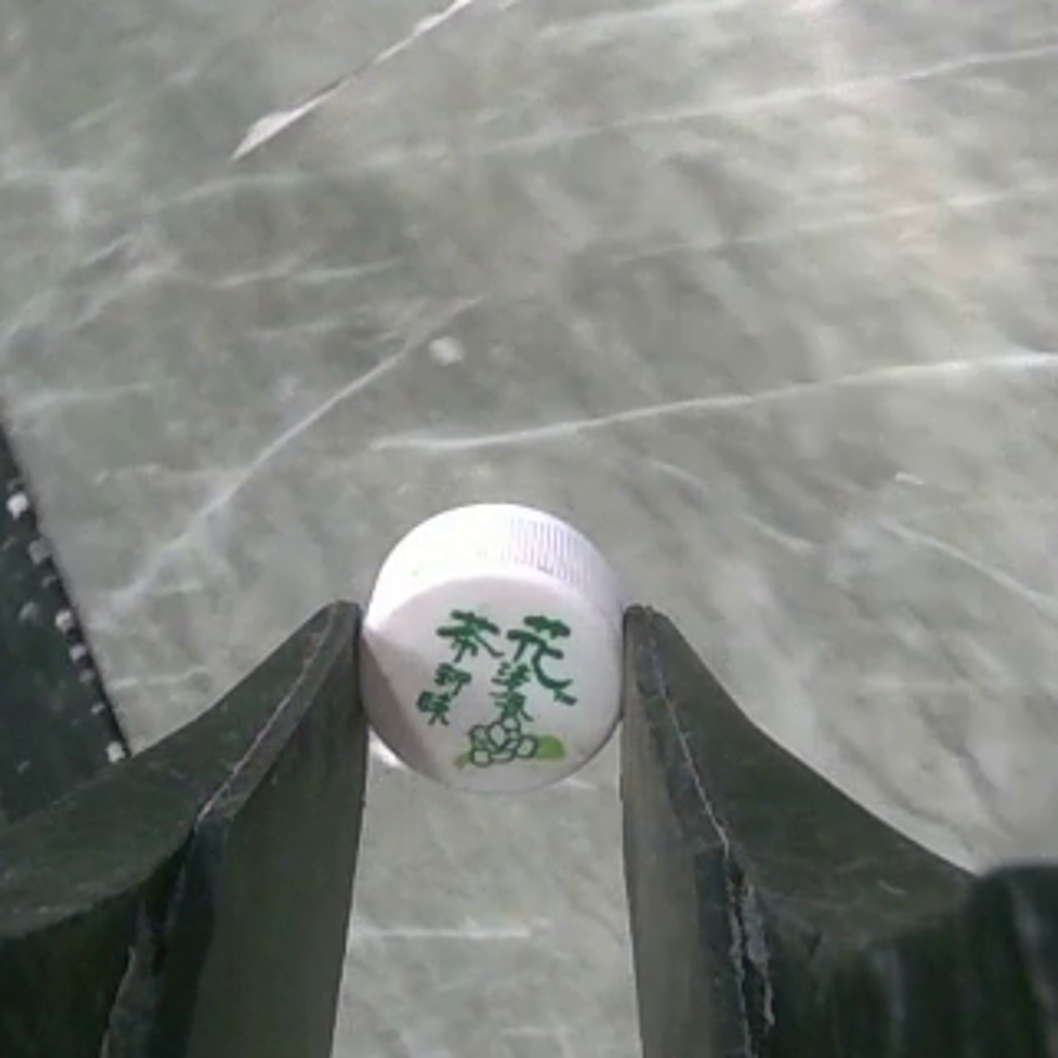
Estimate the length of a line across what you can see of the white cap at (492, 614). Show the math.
Physical size ≈ 3.2 cm
Opposite edges: (492, 505), (492, 789)
Size in the image = 789 - 505 = 284 px
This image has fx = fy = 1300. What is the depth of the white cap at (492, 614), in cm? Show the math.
Depth = focal length * physical size / size in the image = 1300 * 3.2 / 284 = 14.6 cm
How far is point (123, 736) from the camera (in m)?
0.37
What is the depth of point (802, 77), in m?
0.33
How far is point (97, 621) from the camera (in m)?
0.37
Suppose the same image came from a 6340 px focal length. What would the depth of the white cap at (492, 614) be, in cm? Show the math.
Depth = focal length * physical size / size in the image = 6340 * 3.2 / 284 = 71.4 cm
